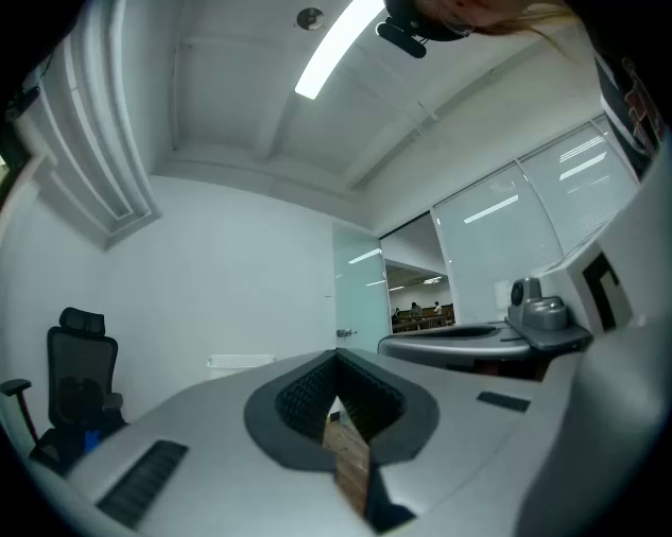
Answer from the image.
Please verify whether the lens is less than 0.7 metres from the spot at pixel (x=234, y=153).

No

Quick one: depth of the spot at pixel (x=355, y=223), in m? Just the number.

2.763

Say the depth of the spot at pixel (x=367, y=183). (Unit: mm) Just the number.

2931

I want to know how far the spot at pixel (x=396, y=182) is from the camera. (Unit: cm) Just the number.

237.8

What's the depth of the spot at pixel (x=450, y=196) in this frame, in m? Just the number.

1.618

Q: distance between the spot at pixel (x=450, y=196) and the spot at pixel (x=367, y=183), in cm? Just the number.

172.8

